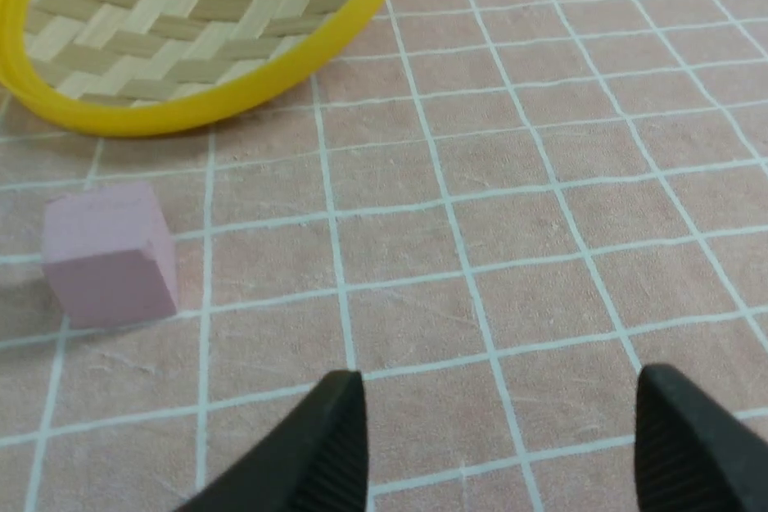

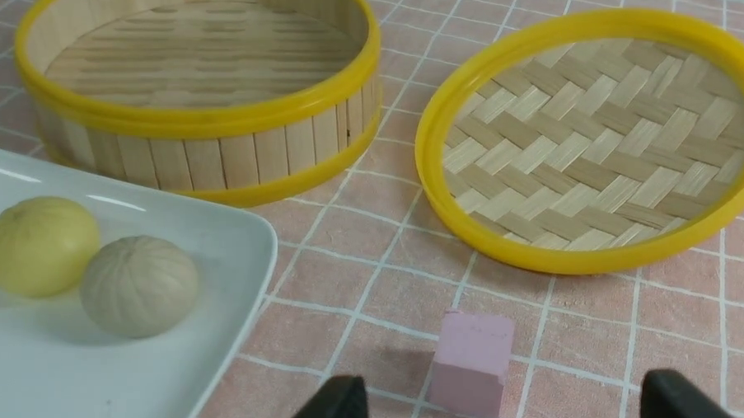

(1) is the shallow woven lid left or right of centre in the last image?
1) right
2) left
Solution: 1
